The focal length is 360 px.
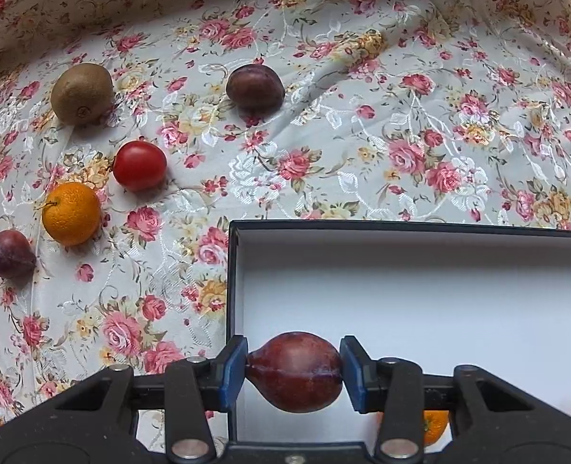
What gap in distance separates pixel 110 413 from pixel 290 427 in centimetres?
15.1

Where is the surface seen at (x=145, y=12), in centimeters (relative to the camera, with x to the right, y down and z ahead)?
(-14.2, -22.6, 29.1)

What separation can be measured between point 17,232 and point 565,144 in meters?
0.469

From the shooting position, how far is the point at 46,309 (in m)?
0.206

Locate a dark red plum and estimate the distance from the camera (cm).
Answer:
(295,371), 12.1 cm

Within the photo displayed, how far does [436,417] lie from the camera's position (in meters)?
0.161

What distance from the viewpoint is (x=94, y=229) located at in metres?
0.215

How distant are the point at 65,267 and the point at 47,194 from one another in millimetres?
61

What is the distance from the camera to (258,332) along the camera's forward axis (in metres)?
0.205

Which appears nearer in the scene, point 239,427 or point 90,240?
point 239,427

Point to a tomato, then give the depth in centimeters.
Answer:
(139, 165), 21.4 centimeters

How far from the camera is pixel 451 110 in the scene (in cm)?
25.9

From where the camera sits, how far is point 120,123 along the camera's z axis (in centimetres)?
24.9

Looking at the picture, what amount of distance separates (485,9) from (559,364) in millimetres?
356

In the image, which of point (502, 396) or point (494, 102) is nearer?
point (502, 396)

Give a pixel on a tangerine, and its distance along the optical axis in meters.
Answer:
(71, 214), 0.196 meters

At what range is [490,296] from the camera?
0.212 metres

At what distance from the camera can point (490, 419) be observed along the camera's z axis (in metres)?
0.059

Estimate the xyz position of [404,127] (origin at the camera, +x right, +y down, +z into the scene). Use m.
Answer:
(0.089, -0.080, 0.251)

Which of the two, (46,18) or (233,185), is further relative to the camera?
(46,18)
